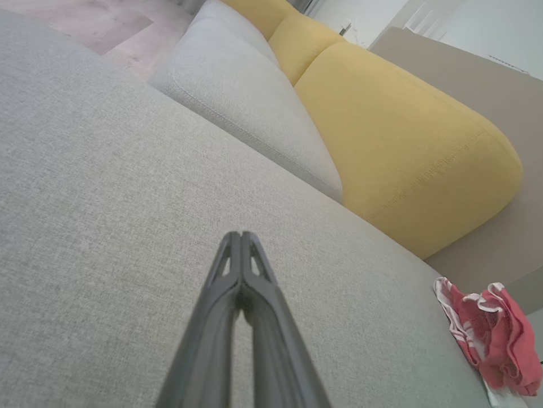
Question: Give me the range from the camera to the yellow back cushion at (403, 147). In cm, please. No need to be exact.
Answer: 76 cm

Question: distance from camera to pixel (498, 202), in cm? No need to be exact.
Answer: 75 cm

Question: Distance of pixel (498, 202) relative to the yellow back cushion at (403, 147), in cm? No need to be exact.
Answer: 28 cm

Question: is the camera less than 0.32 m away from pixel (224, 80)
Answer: No

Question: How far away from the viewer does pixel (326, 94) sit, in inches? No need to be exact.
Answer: 48 in

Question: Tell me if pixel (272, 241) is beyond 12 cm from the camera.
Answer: Yes

